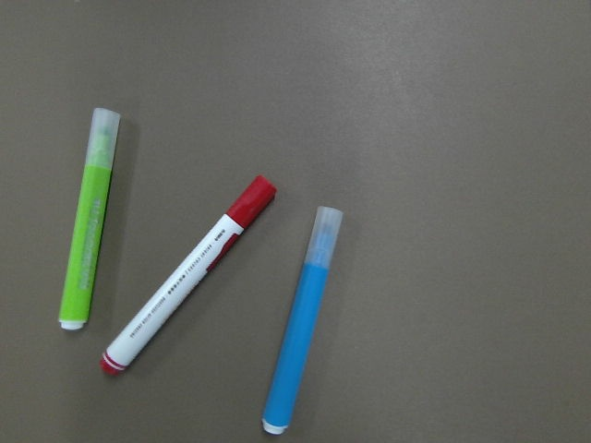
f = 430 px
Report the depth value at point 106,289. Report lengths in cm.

26.0 cm.

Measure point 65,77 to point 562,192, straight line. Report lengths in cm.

31.9 cm.

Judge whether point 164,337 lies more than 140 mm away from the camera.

Yep.

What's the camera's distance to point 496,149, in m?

0.263 m.

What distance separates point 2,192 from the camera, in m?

0.266 m.

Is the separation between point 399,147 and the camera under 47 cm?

Yep.

